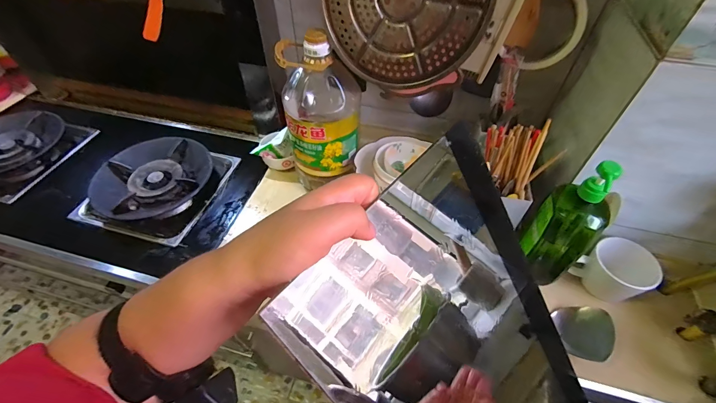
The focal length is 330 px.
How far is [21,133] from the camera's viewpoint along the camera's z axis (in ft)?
2.988

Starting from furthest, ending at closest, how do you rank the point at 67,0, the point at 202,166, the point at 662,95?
the point at 67,0 > the point at 202,166 > the point at 662,95

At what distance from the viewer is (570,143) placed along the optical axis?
599 millimetres

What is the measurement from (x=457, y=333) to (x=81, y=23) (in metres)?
1.318

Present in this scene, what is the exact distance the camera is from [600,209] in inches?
20.51

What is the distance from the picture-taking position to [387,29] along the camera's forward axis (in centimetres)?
52.6

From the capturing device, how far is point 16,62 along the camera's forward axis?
3.444 ft

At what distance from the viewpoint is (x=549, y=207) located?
1.799ft

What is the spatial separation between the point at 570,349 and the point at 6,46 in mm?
1682

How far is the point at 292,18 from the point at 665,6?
650 mm

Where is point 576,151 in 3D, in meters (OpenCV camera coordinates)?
(0.382, -0.087, 0.575)

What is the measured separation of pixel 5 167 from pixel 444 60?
1.110m

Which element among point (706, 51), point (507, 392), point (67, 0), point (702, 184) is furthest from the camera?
point (67, 0)

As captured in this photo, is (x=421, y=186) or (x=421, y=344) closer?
(x=421, y=344)

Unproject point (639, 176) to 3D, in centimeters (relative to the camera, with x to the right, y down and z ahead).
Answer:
(45.3, -4.0, 52.8)

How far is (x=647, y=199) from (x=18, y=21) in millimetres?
1621

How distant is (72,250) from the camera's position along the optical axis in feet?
3.454

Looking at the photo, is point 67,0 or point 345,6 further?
point 67,0

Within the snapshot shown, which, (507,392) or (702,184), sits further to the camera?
(507,392)

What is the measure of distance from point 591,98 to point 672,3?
171 millimetres

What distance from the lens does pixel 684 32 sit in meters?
0.376

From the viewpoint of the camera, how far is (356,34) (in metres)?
0.550

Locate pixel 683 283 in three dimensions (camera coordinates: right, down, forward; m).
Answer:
(0.622, 0.157, 0.627)
